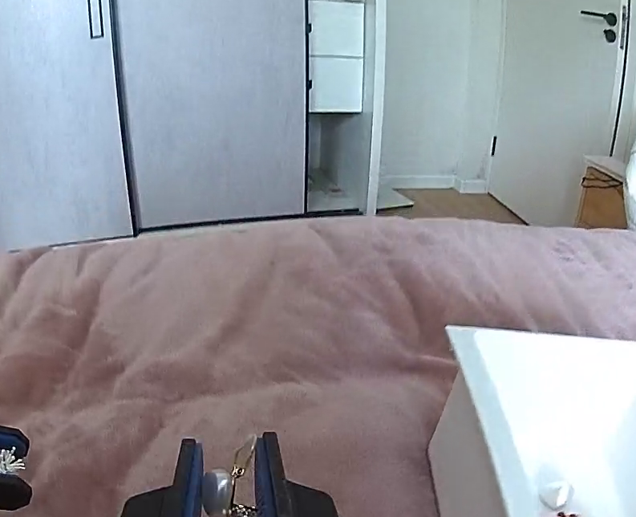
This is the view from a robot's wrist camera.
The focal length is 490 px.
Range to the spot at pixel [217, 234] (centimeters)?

50.1

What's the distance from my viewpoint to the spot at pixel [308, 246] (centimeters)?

47.8

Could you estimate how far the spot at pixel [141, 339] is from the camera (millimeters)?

367

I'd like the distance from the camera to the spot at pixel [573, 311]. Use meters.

0.452

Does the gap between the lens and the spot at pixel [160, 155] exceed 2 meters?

no

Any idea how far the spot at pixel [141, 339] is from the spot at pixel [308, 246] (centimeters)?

18.6

